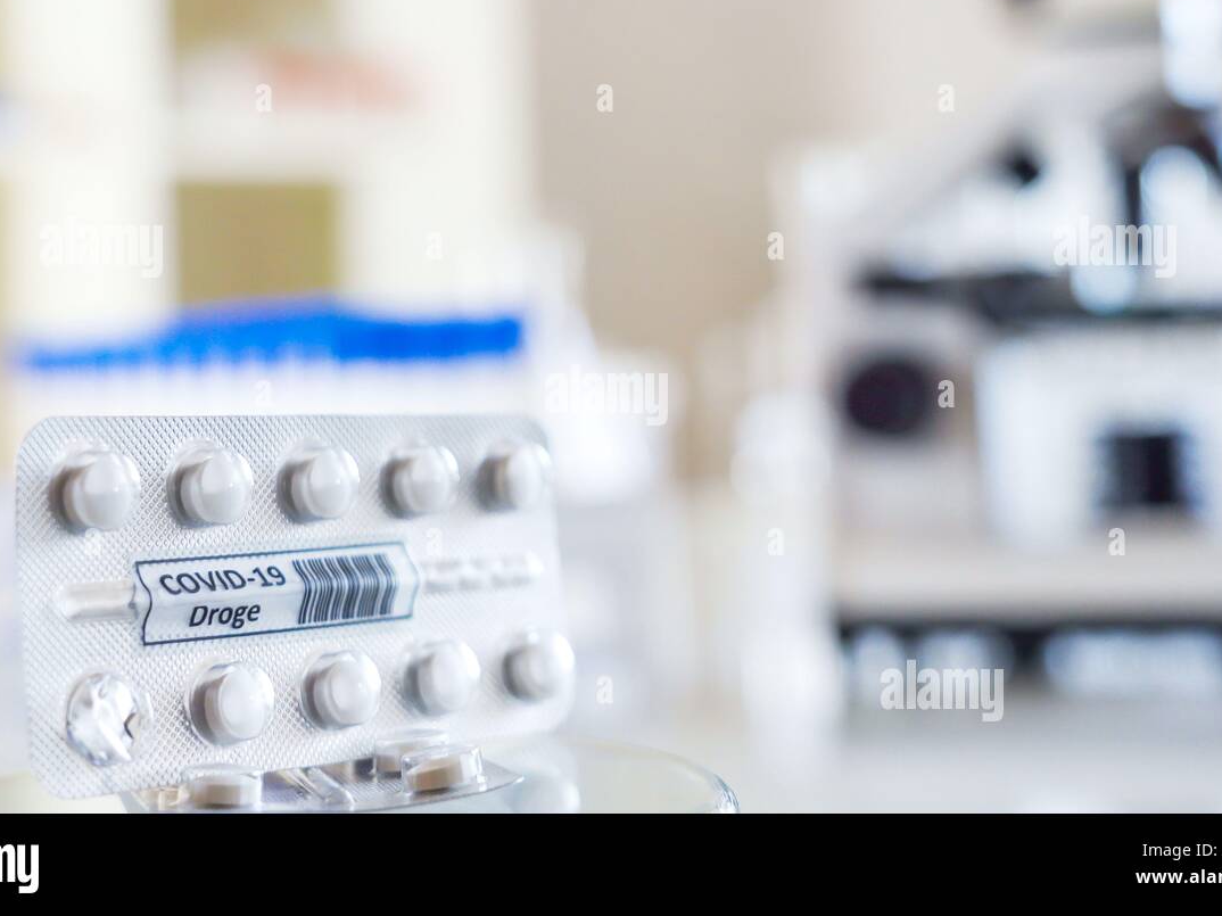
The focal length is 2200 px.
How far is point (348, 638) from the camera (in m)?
0.37
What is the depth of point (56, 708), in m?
0.35
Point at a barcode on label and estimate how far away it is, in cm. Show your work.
Location: (346, 588)
Opposite edges: (304, 591), (398, 584)
Apparent size = sqrt((398 - 304)^2 + (591 - 584)^2) = 94 px
True size: about 1.6 cm
Distance = focal length * true size / apparent size = 2200 * 1.6 / 94 = 37.4 cm
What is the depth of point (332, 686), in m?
0.37
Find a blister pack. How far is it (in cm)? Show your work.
Location: (282, 589)
Opposite edges: (21, 608), (558, 571)
Apparent size = sqrt((558 - 21)^2 + (608 - 571)^2) = 538 px
True size: about 9.0 cm
Distance = focal length * true size / apparent size = 2200 * 9.0 / 538 = 36.8 cm
